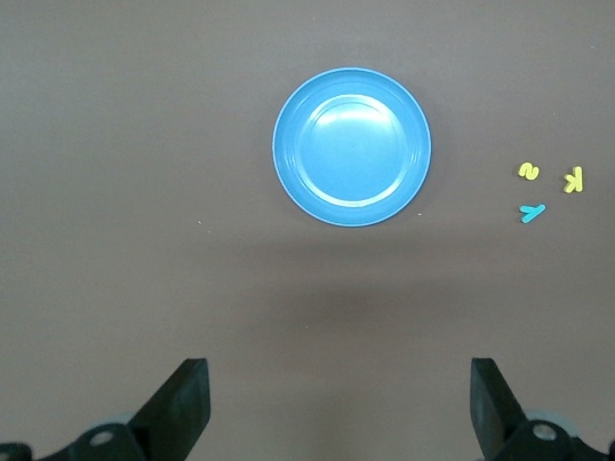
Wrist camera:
(1) How far ahead of your fingertips is the blue plate near x=351, y=144, counting only the way the gripper faces, in cm?
Solution: 41.1 centimeters
(2) Does the hand's line of travel pass the blue plate near x=351, y=144 at a distance of 5 centimeters or less?
Solution: no
